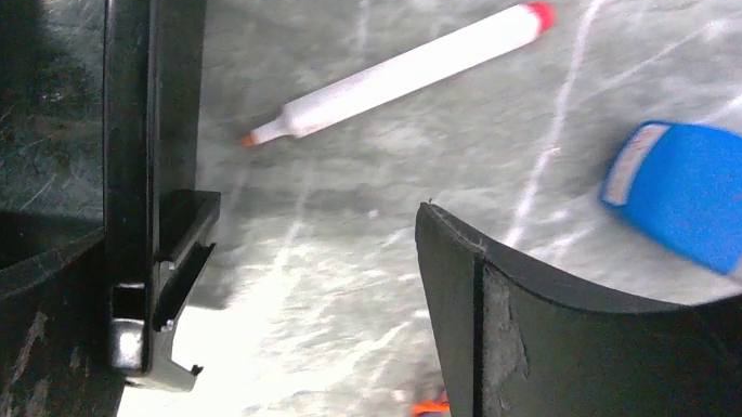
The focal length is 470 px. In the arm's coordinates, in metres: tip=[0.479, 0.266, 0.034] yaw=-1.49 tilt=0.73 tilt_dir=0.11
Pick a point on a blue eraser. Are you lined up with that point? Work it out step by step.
Blue eraser: pixel (682, 181)
Where the gripper would land if lowered vertically: (297, 197)
Error right in the image ≈ 0.124 m
Error up in the image ≈ 0.010 m
Image right, in the arm's axes = (cos(yaw), sin(yaw)) = (cos(-1.49), sin(-1.49)) = (0.081, -0.997)
Image up, in the arm's axes = (-sin(yaw), cos(yaw)) = (0.997, 0.081)
Move = error right * image right + error up * image up = 0.124 * (0.081, -0.997) + 0.010 * (0.997, 0.081) = (0.020, -0.123) m
Goal = tip + move = (0.479, 0.266) + (0.020, -0.123) = (0.499, 0.143) m
Length of the move = sqrt(0.020^2 + (-0.123)^2) = 0.125 m
Lined up (within 0.02 m)? 0.125 >= 0.02, so no
